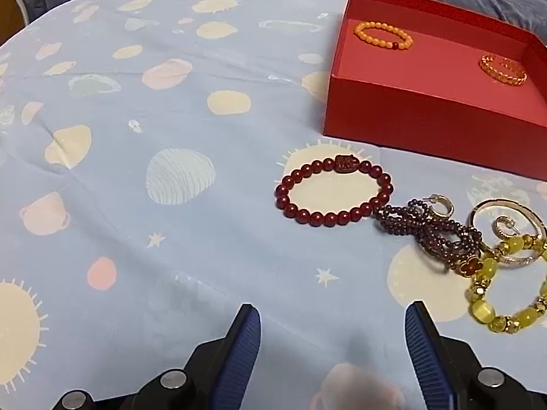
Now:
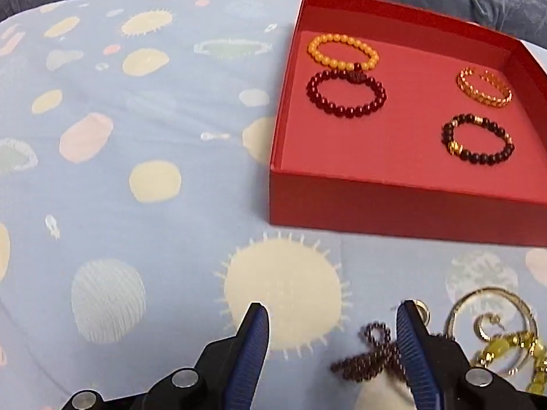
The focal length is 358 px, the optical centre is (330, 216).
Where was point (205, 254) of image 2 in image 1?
[269, 149]
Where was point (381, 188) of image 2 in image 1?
[413, 98]
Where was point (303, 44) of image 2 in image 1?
[350, 27]
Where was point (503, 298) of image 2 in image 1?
[517, 211]
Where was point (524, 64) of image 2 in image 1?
[537, 52]
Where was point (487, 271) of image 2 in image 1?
[502, 188]
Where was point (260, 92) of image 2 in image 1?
[316, 55]
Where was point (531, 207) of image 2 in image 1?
[534, 130]
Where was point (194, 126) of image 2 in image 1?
[262, 72]
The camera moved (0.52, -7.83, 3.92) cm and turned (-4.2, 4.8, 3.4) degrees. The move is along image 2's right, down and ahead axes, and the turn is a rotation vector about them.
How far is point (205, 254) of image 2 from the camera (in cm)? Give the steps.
Same point in image 1: (269, 149)
Lens distortion: too large to triangulate
Estimated depth ≈ 18.3 cm
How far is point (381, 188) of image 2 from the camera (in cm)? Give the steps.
Same point in image 1: (413, 98)
Lens distortion: too large to triangulate
Estimated depth ≈ 17.0 cm
